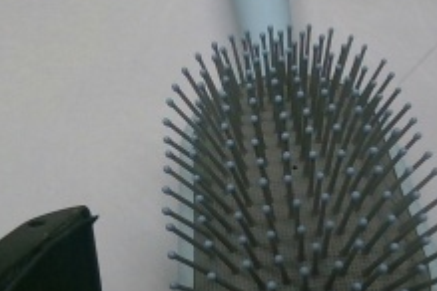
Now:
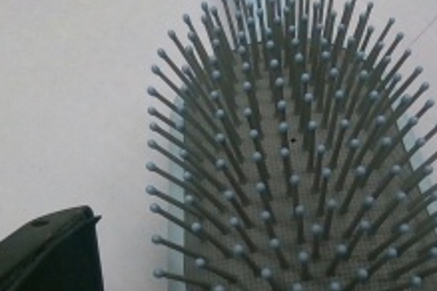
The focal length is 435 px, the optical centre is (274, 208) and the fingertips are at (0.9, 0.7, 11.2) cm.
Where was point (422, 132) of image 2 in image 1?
[411, 162]
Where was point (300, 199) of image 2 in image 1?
[301, 221]
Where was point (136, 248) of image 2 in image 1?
[147, 265]
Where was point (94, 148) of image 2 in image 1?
[108, 172]
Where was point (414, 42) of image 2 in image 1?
[404, 81]
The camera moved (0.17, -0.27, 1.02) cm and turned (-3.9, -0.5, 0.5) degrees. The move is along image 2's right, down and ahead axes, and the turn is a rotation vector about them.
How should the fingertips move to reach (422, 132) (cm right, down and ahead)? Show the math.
Same point in image 1: (411, 162)
Lens distortion: small
Corrected for the turn = (411, 162) rotated by (3.9, 0.5, -0.5) degrees = (416, 130)
Shift in x = 416 − 422 = -6 px, too small to triangulate
Estimated depth ≈ 14.5 cm
Right of the camera = (x − centre x) × depth ÷ focal length = (422 − 274) × 14.5 ÷ 435 = 4.9 cm
Down from the camera = (y − centre y) × depth ÷ focal length = (132 − 208) × 14.5 ÷ 435 = -2.5 cm
Offset = (right, down, depth) − fingertips = (4.9, -2.5, 14.5) − (0.9, 0.7, 11.2) = (4.0, -3.2, 3.3) cm
Between the fingers? no
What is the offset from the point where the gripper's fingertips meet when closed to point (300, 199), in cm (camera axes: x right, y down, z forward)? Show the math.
Same point in image 1: (301, 221)
Lens distortion: small
Corrected for the turn = (301, 221) rotated by (3.9, 0.5, -0.5) degrees = (305, 191)
Shift in y = 191 − 199 = -8 px, too small to triangulate
Estimated depth ≈ 9.1 cm
Right of the camera = (x − centre x) × depth ÷ focal length = (300 − 274) × 9.1 ÷ 435 = 0.5 cm
Down from the camera = (y − centre y) × depth ÷ focal length = (199 − 208) × 9.1 ÷ 435 = -0.2 cm
Offset = (right, down, depth) − fingertips = (0.5, -0.2, 9.1) − (0.9, 0.7, 11.2) = (-0.4, -0.9, -2.1) cm
Between the fingers? maybe
